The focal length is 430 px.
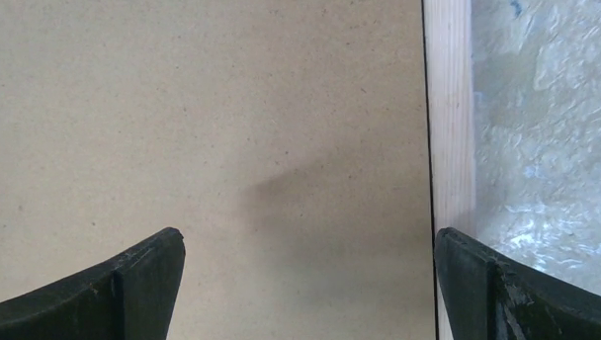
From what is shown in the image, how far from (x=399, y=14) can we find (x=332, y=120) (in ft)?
0.155

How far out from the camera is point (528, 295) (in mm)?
84

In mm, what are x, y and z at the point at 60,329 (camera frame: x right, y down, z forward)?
(-44, 29, 78)

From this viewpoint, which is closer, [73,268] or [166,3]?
[166,3]

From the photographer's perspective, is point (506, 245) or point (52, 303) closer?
point (52, 303)

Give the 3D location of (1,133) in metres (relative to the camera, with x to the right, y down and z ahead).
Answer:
(-0.151, -0.018, 0.220)

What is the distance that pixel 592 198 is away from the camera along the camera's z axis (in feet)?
0.520

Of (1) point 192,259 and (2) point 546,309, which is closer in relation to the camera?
(2) point 546,309

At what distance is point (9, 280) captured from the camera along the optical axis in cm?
24.0

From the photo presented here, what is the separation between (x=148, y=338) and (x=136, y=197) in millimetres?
103

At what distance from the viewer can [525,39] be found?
0.506 ft

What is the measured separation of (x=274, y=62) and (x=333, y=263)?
9.0 centimetres

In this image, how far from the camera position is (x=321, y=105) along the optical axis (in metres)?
0.177

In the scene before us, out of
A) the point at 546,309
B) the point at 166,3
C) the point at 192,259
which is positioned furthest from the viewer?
the point at 192,259

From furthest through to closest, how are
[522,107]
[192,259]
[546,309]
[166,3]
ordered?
1. [192,259]
2. [166,3]
3. [522,107]
4. [546,309]

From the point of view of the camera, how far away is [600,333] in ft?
0.203

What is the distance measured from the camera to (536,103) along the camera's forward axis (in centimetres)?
15.7

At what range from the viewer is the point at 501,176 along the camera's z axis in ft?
0.543

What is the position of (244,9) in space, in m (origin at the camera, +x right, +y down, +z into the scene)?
(-0.022, -0.065, 0.177)

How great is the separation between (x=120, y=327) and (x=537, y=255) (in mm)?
154

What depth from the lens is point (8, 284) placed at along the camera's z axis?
24.0cm

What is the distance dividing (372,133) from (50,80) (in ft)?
0.501
